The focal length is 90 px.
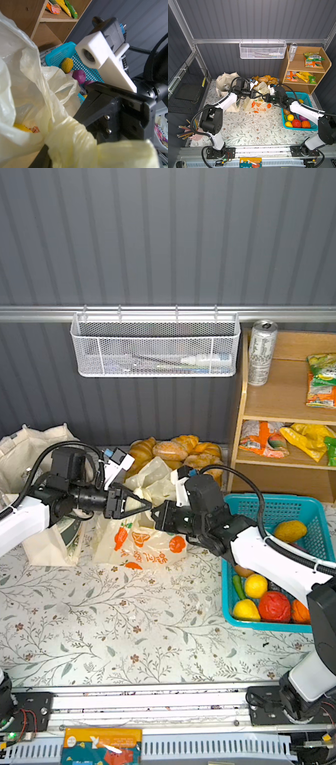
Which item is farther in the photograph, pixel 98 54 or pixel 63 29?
pixel 63 29

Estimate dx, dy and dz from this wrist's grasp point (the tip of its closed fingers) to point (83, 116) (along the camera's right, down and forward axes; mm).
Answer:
(9, -13, 24)

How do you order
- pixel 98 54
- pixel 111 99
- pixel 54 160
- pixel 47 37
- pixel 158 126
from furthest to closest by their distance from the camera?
pixel 158 126
pixel 47 37
pixel 111 99
pixel 98 54
pixel 54 160

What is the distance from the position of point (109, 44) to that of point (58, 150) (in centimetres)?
10.1

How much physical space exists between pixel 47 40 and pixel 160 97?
19.76 inches

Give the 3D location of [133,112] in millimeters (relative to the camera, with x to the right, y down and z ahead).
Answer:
(59, 33, 120)

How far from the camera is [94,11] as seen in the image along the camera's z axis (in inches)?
21.16

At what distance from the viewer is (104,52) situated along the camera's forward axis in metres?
0.099

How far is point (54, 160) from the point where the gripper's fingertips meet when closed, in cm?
3.2

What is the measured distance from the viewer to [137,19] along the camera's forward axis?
1.730 ft

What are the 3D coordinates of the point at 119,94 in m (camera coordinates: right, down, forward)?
(0.045, 0.012, 0.126)

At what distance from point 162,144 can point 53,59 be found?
2.561 feet

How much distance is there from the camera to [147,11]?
0.504 meters

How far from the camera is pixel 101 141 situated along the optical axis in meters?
0.082

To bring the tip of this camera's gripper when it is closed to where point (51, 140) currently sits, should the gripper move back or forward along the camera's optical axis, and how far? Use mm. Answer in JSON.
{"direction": "back", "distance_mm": 24}

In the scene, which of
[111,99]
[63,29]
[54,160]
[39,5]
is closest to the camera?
[54,160]

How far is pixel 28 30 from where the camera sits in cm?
25.7

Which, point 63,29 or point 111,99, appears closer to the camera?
point 111,99

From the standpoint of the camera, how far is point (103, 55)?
9.9 cm

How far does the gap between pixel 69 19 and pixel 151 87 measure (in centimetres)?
39.8

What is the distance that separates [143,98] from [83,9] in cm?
50.9

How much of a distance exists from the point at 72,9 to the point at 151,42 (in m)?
0.470

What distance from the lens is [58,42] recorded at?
0.539 metres

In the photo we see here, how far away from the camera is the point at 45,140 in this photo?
0.230 feet

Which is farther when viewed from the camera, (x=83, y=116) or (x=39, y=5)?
(x=39, y=5)

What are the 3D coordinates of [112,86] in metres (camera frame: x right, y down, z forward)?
(0.040, 0.004, 0.141)

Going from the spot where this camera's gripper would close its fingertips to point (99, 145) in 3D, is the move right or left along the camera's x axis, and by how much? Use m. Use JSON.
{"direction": "right", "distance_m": 0.021}
